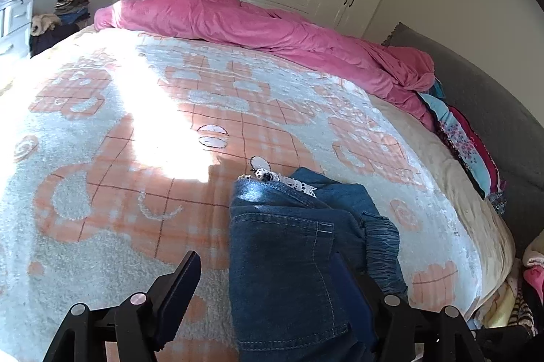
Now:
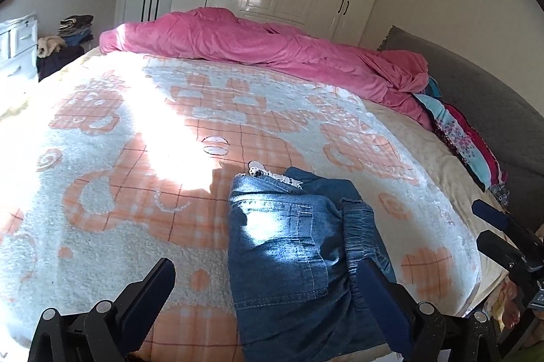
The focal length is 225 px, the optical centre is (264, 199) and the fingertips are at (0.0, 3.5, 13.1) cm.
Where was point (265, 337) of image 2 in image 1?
out of view
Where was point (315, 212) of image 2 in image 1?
[335, 231]
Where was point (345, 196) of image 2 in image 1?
[363, 208]
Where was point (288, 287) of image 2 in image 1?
[305, 327]
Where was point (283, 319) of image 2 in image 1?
out of view
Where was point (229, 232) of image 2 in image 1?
[230, 249]
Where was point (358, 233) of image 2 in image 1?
[382, 257]
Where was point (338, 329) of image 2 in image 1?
out of view
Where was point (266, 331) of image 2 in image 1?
out of view
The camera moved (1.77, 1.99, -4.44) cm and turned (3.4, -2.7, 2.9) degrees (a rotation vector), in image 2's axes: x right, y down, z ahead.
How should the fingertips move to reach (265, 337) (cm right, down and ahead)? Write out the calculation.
Match in image 1: out of view, so can't triangulate
Depth by eye ≈ 14.3 cm
Right of the camera ≈ 0.1 cm
Down from the camera ≈ 10.1 cm
Offset = (right, down, depth) - fingertips = (0.1, 10.1, 14.3) - (0.0, 3.5, 13.1) = (0.1, 6.6, 1.2) cm
Would the fingertips close on that exact spot? no
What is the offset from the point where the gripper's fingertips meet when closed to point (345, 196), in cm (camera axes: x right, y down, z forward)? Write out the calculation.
Match in image 1: (363, 208)
Lens distortion: too large to triangulate
Depth by eye ≈ 29.8 cm
Right of the camera ≈ 11.3 cm
Down from the camera ≈ -0.4 cm
Offset = (right, down, depth) - fingertips = (11.3, -0.4, 29.8) - (0.0, 3.5, 13.1) = (11.3, -3.9, 16.7) cm
Would the fingertips close on that exact spot? no
